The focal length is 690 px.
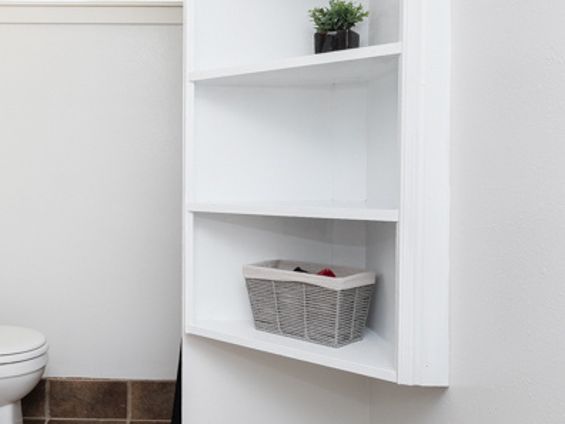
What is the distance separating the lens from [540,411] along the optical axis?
1.18m

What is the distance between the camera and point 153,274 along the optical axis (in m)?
2.94

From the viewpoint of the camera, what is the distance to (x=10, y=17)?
2.71 m

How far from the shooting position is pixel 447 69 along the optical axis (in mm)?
1479

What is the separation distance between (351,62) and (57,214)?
5.71 feet

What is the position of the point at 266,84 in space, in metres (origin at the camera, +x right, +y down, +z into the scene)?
(-0.05, -0.35, 1.89)

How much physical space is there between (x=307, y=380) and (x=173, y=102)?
4.54 ft

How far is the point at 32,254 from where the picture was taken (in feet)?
9.36

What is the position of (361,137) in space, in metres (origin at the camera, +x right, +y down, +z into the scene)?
(0.20, -0.21, 1.95)

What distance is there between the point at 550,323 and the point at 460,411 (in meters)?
0.40

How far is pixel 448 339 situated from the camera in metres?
1.52

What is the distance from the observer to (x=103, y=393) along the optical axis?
2.93m

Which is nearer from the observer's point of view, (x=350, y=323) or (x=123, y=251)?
(x=350, y=323)

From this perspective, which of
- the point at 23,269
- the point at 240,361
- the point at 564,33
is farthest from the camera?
the point at 23,269

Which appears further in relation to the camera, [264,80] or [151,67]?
[151,67]

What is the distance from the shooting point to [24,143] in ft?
9.19

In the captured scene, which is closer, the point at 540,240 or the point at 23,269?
the point at 540,240

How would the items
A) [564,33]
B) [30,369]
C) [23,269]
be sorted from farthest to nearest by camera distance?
[23,269] > [30,369] > [564,33]

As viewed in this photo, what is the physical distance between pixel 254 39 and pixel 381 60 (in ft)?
1.57

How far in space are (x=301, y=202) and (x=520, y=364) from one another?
81 cm

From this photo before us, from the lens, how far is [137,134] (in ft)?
9.44

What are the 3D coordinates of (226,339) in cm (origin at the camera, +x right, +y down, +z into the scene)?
(-15, 32, 177)

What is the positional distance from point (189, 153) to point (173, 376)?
4.77 ft
